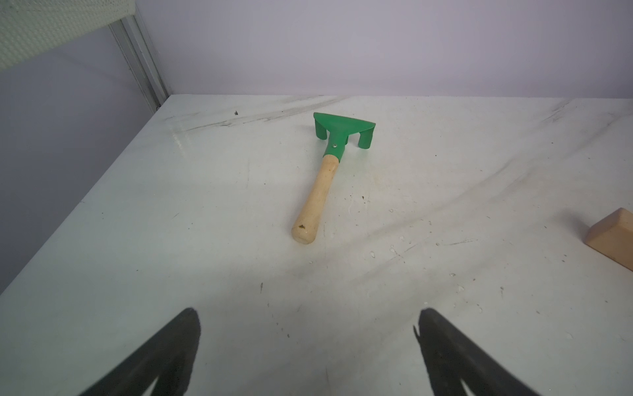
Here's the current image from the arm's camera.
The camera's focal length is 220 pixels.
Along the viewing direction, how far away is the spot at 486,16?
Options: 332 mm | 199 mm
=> 332 mm
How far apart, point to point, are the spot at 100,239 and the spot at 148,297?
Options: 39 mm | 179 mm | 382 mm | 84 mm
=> 84 mm
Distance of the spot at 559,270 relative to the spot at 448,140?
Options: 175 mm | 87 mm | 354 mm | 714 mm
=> 175 mm
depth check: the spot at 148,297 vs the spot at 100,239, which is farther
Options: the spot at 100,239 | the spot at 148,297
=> the spot at 100,239
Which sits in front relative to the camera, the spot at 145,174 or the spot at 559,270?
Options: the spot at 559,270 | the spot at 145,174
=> the spot at 559,270
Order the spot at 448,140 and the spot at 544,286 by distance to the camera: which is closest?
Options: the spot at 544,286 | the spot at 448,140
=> the spot at 544,286
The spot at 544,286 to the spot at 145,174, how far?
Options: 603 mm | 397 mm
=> 397 mm
